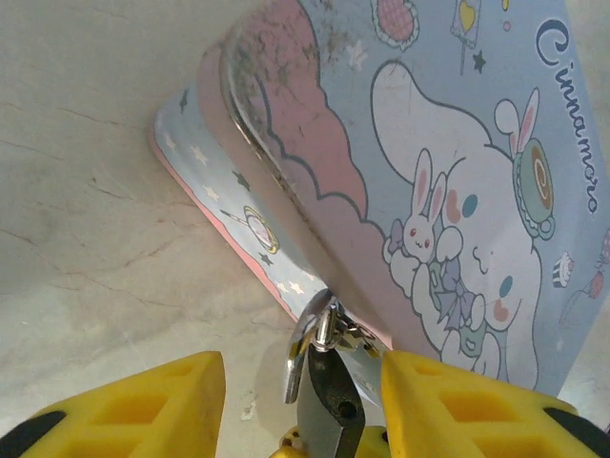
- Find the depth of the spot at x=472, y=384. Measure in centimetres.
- The camera is 7.2 centimetres from the spot at x=472, y=384.
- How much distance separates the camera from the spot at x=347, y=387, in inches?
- About 4.5 inches.
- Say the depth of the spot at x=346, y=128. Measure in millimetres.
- Approximately 83 millimetres.
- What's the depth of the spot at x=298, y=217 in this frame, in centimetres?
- I'd estimate 8.2 centimetres.
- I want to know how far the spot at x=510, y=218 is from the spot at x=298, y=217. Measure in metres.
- 0.080 metres
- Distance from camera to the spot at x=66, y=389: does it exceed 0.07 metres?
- Yes.
